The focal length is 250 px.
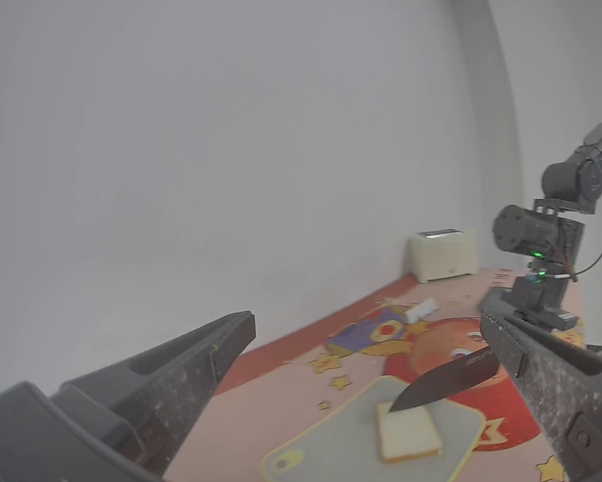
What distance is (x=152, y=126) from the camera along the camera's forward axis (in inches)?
18.13

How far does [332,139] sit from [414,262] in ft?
1.670

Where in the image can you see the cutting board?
[345, 468]

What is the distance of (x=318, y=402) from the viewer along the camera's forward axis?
1.326ft

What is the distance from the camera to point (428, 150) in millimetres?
816

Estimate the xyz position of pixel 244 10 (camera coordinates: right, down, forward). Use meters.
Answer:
(-0.188, -0.589, 0.487)

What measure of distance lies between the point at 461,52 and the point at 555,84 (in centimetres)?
57.2

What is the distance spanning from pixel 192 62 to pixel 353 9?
608mm

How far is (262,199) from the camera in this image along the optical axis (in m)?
0.578

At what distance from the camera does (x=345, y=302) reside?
696mm

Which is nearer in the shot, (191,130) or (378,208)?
(191,130)

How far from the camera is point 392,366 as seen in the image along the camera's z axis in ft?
1.488

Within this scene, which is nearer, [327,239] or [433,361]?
[433,361]

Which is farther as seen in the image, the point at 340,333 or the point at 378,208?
the point at 378,208

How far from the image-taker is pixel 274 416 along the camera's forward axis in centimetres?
38.5

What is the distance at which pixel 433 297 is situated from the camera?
2.278 feet

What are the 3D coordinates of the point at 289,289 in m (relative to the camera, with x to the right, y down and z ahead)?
(-0.029, 0.119, 0.621)

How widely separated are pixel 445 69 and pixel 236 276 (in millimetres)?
1220
